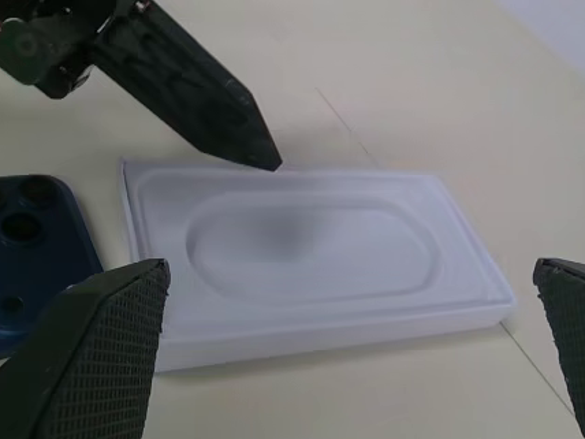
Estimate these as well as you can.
Tell me the distance from the viewpoint to the point at (118,372). (Unit: cm) Answer: The z-distance from the camera to the point at (118,372) is 7.6 centimetres.
Which would the camera see as farther away: the point at (341,409) or the point at (401,330)? Answer: Looking at the point at (341,409) and the point at (401,330), the one further back is the point at (401,330).
i need the depth for the point at (264,339)
(Unit: cm) Answer: From where the picture was taken, the point at (264,339) is about 19.8 centimetres away.
I need to know: is the point at (398,215) over 14 centimetres from the camera? Write 1 for yes and 0 for no. Answer: 1
Say the depth of the point at (224,242). (Unit: cm) Answer: The estimated depth of the point at (224,242) from the camera is 22.7 centimetres.
What distance is the point at (300,386) from the camera at? (Unit: cm) Answer: The point at (300,386) has a depth from the camera of 19.2 centimetres.
Report the point-to-point distance between the point at (401,330) and the point at (118,372). (Unit: cm) Answer: Between the point at (401,330) and the point at (118,372), the distance is 16.6 centimetres.
